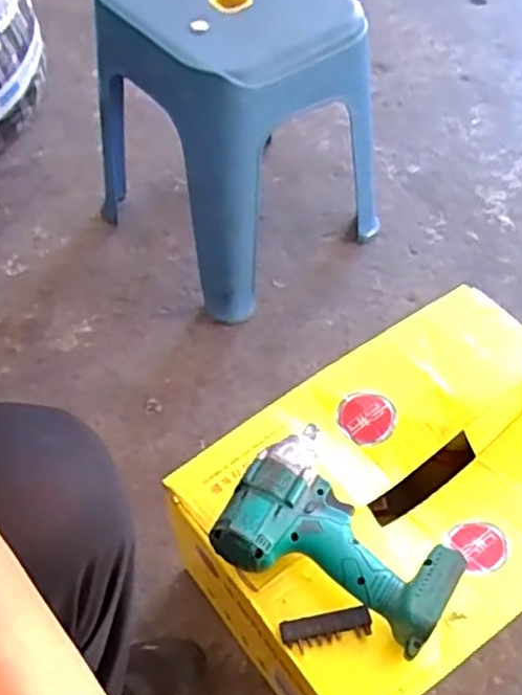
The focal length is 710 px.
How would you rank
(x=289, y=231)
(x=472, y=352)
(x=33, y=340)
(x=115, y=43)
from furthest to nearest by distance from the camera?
(x=289, y=231)
(x=33, y=340)
(x=115, y=43)
(x=472, y=352)

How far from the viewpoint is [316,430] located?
620 millimetres

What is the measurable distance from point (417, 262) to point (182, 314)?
354 mm

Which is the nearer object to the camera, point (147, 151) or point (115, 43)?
point (115, 43)

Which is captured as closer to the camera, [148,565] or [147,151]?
[148,565]

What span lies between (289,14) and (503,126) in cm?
53.8

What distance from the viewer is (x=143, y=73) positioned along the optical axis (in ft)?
2.953

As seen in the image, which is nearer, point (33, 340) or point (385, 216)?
point (33, 340)

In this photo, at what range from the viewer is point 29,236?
1.113 metres

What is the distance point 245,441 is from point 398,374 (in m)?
0.162

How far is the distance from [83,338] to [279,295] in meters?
0.277

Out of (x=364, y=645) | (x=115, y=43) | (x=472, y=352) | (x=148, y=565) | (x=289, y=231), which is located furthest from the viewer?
(x=289, y=231)

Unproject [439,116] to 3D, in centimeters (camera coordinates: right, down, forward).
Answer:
(30.7, -38.2, 129.2)

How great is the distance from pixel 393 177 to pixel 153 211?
0.384m

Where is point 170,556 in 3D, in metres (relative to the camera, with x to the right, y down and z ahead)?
(-0.106, 0.244, 0.801)

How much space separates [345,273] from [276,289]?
0.106 meters

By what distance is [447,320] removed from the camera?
2.352 feet

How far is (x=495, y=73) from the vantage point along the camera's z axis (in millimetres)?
1372

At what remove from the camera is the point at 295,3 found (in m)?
0.901

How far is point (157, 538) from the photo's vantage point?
816 millimetres

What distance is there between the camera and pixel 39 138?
4.119 ft

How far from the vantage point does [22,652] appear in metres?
0.212

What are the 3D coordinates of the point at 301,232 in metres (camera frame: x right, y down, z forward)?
(0.061, -0.162, 1.102)
